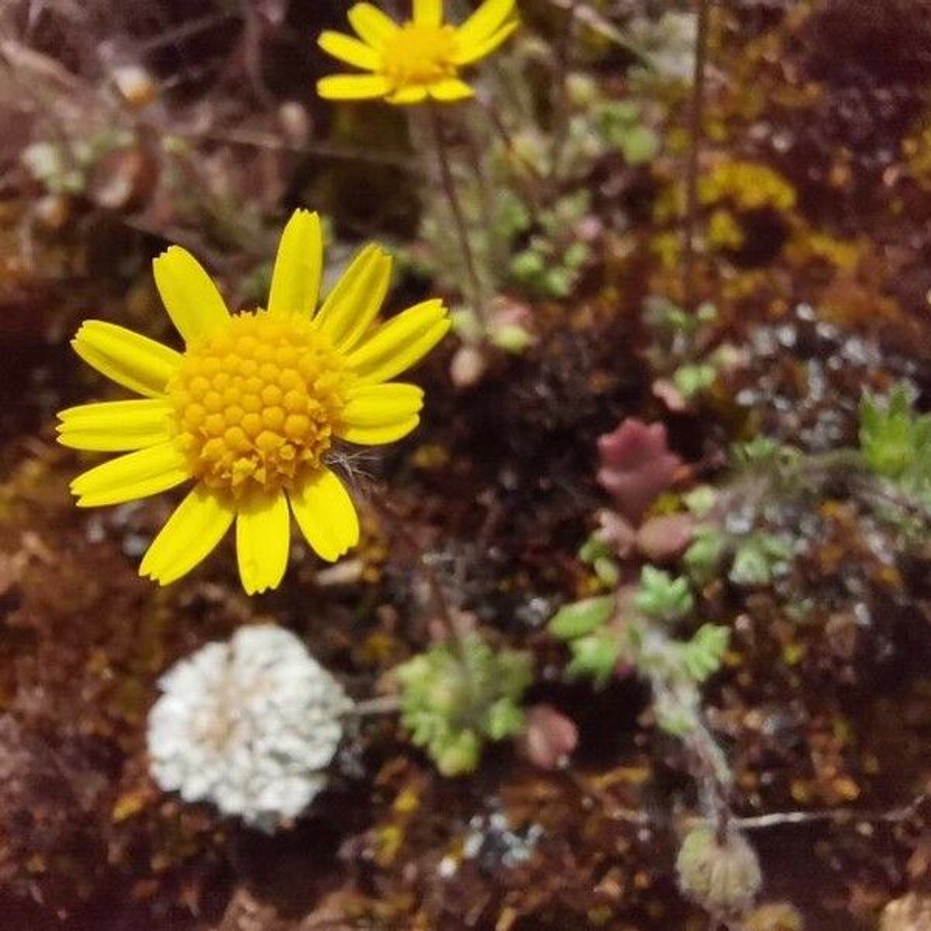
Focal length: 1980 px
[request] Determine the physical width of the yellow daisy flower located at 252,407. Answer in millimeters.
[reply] 21 millimeters.
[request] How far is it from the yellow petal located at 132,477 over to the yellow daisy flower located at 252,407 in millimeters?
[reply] 8 millimeters.
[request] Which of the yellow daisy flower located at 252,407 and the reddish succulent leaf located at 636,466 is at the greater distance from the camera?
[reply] The reddish succulent leaf.
